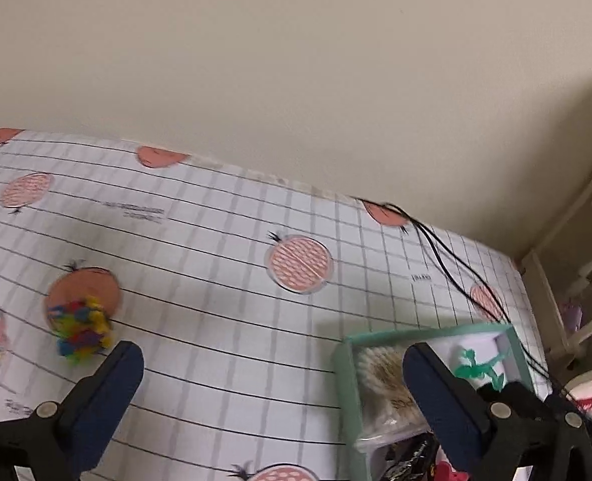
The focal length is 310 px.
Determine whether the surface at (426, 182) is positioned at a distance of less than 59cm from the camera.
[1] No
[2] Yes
2
